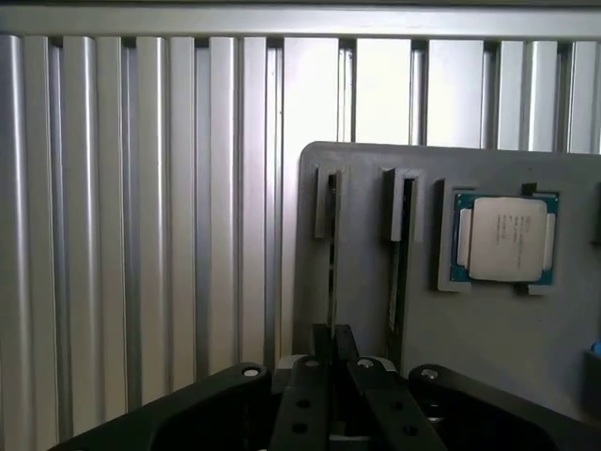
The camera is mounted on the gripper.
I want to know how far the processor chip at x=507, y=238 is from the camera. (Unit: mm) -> Looks like 184 millimeters.
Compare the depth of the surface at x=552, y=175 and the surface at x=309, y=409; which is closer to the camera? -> It looks like the surface at x=309, y=409 is nearer.
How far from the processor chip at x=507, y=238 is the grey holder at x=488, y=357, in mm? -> Close to 68 millimeters.
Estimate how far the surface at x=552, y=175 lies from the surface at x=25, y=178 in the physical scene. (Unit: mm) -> ~290 millimeters
